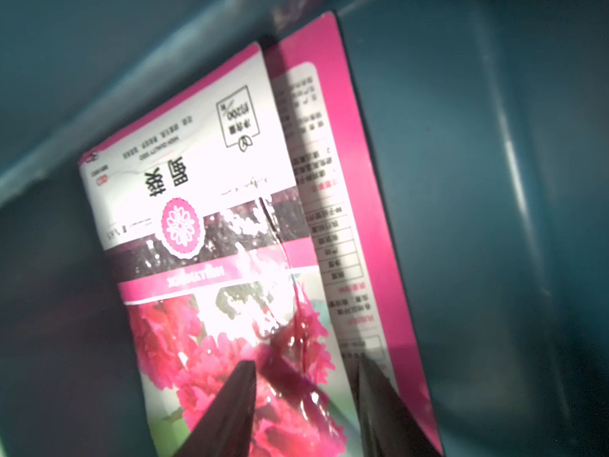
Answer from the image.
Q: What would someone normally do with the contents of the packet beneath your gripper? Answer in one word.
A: Plant
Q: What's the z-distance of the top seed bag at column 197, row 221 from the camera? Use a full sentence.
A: The range from the camera to the top seed bag at column 197, row 221 is 0.102 metres.
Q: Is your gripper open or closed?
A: My gripper is partly open, with a gap between its two dark fingers.
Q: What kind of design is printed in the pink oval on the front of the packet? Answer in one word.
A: Flower
